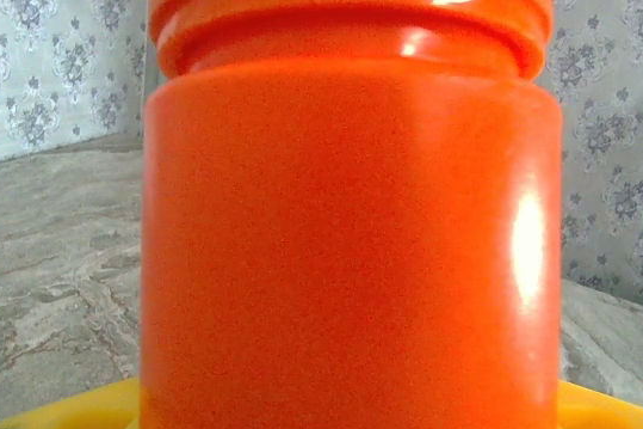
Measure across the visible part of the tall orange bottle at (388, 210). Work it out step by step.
True span ≈ 4.6 cm
Endpoints: (145, 208), (558, 212)
Apparent span = √((558 − 145)² + (212 − 208)²) = 413 px
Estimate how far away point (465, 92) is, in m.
0.044
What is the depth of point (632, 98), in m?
0.522
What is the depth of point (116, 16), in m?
0.601
